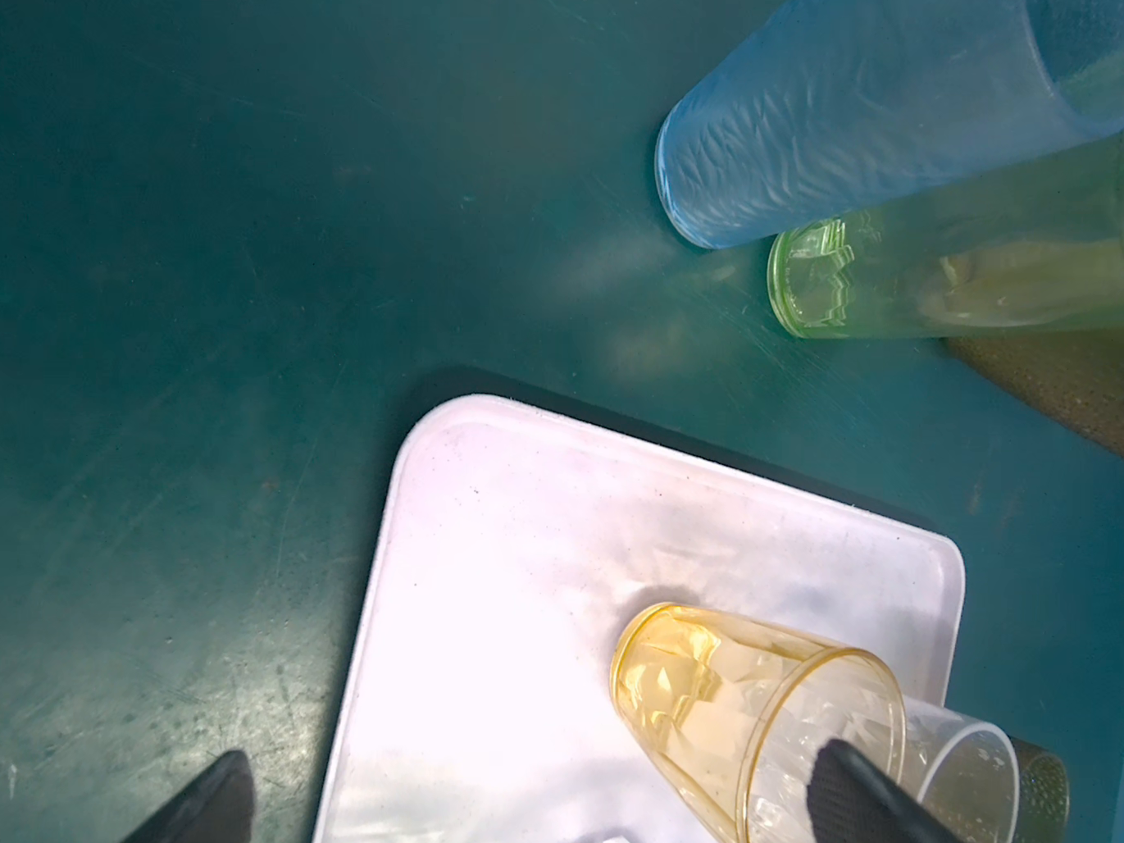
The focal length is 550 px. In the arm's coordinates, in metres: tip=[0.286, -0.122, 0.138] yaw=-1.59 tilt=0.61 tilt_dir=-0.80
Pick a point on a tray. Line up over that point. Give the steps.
Tray: pixel (550, 521)
Spot straight below the gripper: (380, 589)
Error right in the image: about 0.073 m
Error up in the image: about 0.016 m
Image right, in the arm's axes = (cos(yaw), sin(yaw)) = (cos(-1.59), sin(-1.59)) = (-0.019, -1.000)
Image up, in the arm's axes = (-sin(yaw), cos(yaw)) = (1.000, -0.019)
Move = error right * image right + error up * image up = 0.073 * (-0.019, -1.000) + 0.016 * (1.000, -0.019) = (0.015, -0.073) m
Goal = tip + move = (0.286, -0.122) + (0.015, -0.073) = (0.301, -0.195) m
Distance to move = sqrt(0.015^2 + (-0.073)^2) = 0.075 m
Lined up before the move (within 0.02 m)? 0.075 >= 0.02, so no
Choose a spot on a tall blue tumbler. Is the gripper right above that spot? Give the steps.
Tall blue tumbler: pixel (965, 50)
Spot straight below the gripper: (380, 589)
Error right in the image: about 0.122 m
Error up in the image: about 0.142 m
Image right, in the arm's axes = (cos(yaw), sin(yaw)) = (cos(-1.59), sin(-1.59)) = (-0.019, -1.000)
Image up, in the arm's axes = (-sin(yaw), cos(yaw)) = (1.000, -0.019)
Move = error right * image right + error up * image up = 0.122 * (-0.019, -1.000) + 0.142 * (1.000, -0.019) = (0.140, -0.125) m
Goal = tip + move = (0.286, -0.122) + (0.140, -0.125) = (0.426, -0.247) m
Distance to move = sqrt(0.140^2 + (-0.125)^2) = 0.188 m
Lined up (within 0.02 m)? 0.188 >= 0.02, so no
